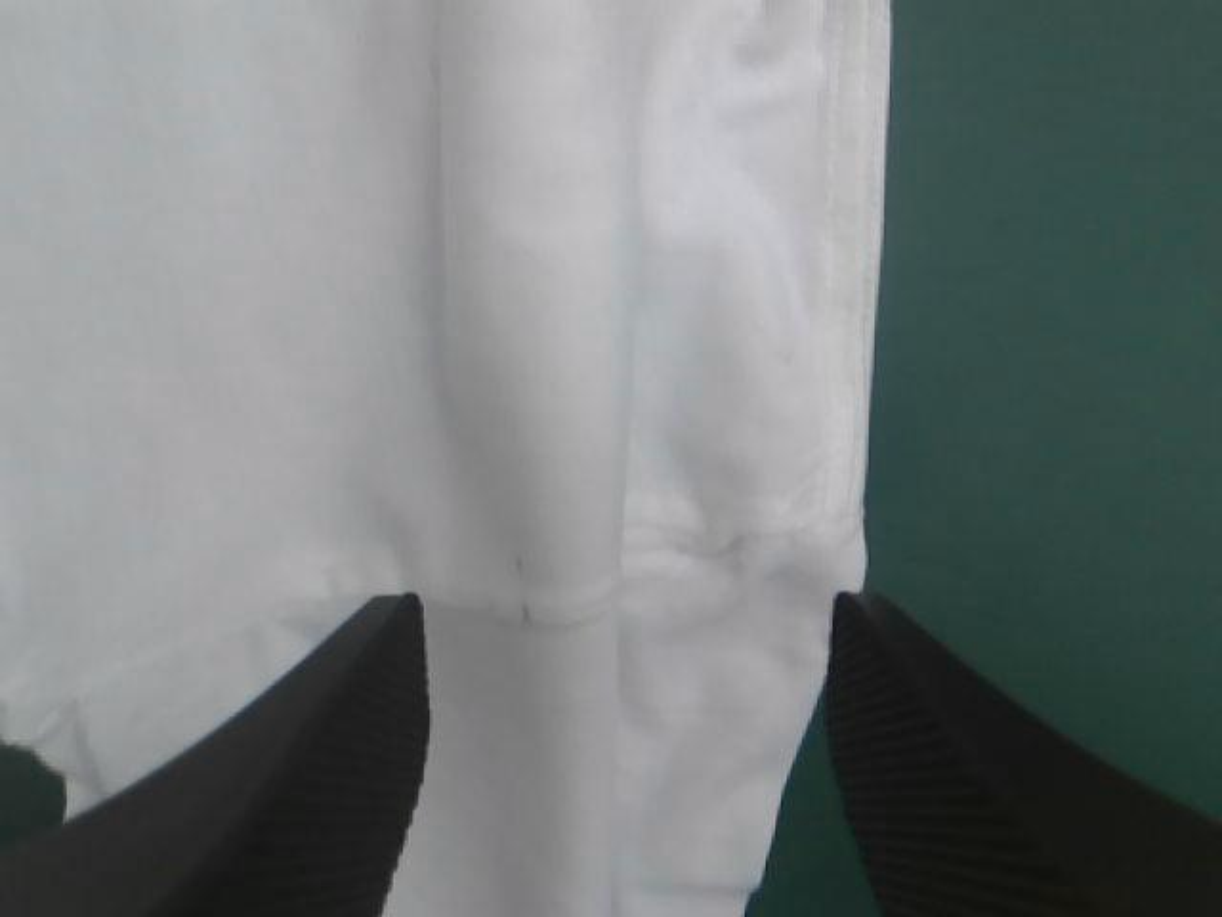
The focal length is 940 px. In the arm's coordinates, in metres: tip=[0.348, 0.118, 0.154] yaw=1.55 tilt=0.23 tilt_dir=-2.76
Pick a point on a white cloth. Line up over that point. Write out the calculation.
White cloth: at (396, 381)
Where the gripper would land: (645, 526)
Error right in the image ≈ -0.051 m
Error up in the image ≈ 0.028 m
Image right, in the arm's axes = (cos(yaw), sin(yaw)) = (cos(1.55), sin(1.55)) = (0.021, 1.000)
Image up, in the arm's axes = (-sin(yaw), cos(yaw)) = (-1.000, 0.021)
Move = error right · image right + error up · image up = -0.051 · (0.021, 1.000) + 0.028 · (-1.000, 0.021) = (-0.029, -0.050) m
New position = tip + move = (0.348, 0.118) + (-0.029, -0.050) = (0.319, 0.068) m
Length of the move = √((-0.029)² + (-0.050)²) = 0.058 m
Lined up before the move (within 0.02 m)? 0.058 ≥ 0.02, so no
